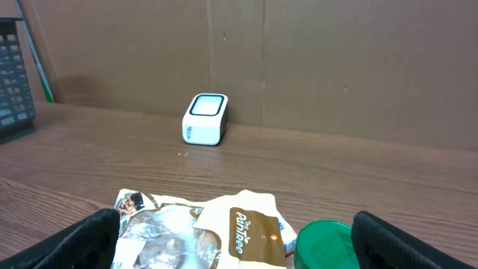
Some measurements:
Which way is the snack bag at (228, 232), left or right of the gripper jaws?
Left
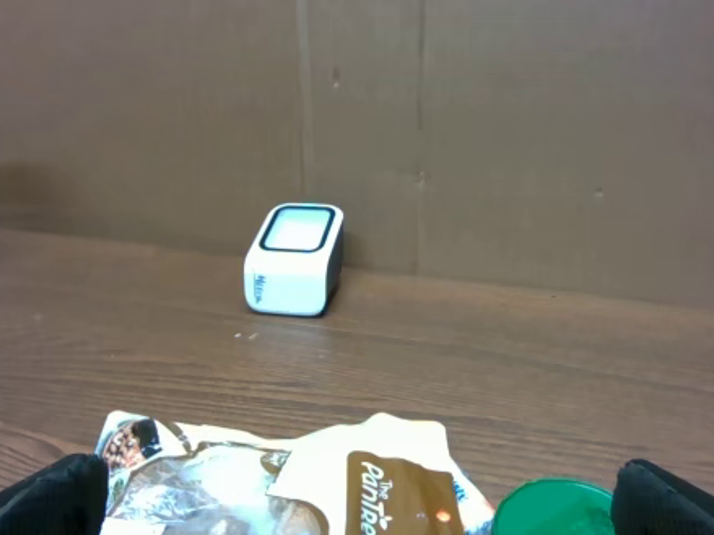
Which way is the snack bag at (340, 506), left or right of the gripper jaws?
Left
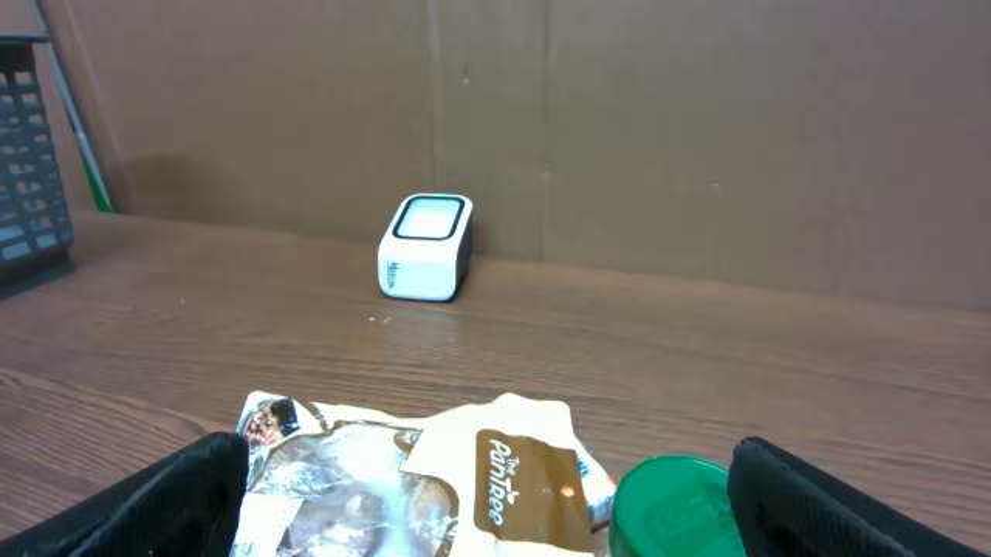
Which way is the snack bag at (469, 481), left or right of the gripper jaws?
Left
